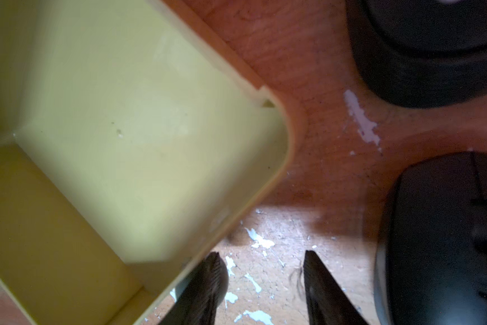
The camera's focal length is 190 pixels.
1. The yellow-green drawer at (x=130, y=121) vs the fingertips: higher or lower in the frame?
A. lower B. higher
B. higher
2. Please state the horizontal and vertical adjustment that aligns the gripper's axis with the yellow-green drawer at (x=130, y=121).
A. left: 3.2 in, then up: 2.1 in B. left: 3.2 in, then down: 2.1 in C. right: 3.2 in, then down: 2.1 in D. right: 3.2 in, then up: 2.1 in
A. left: 3.2 in, then up: 2.1 in
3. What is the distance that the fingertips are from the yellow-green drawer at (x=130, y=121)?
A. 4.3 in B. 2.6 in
A. 4.3 in
